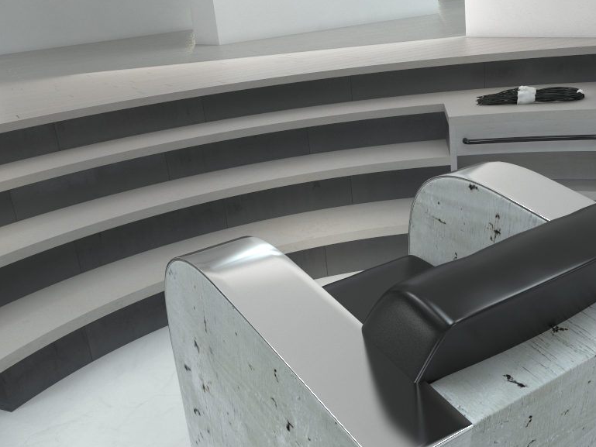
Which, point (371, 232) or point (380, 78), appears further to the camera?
point (380, 78)

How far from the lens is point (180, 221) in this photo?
2836 mm

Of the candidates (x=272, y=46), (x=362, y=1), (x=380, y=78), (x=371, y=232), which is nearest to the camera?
(x=371, y=232)

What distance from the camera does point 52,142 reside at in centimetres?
316

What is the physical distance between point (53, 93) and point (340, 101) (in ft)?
5.58

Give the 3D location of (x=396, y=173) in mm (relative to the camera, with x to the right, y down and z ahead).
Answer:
(434, -222, 3020)

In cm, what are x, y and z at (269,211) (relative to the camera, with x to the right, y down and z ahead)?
(-12, -5, 299)

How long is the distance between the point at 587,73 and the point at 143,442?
8.88 feet

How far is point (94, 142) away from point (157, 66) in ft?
6.33

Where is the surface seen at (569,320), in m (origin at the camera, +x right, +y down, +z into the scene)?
(0.44, 0.16, 1.11)

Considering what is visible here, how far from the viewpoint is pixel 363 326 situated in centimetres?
105

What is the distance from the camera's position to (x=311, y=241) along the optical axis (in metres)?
2.70

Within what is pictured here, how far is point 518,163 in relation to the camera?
3.11 metres

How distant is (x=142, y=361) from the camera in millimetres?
2276

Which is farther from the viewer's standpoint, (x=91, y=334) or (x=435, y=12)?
(x=435, y=12)

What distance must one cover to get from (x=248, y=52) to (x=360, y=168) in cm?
267

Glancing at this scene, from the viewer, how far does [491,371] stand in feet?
3.28

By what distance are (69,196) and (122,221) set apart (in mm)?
359

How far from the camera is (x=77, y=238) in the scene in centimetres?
259

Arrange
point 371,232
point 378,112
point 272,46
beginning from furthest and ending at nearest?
point 272,46, point 378,112, point 371,232

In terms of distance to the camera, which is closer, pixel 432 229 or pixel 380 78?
pixel 432 229

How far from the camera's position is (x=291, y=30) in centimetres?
696

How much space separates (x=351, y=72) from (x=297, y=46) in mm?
1962
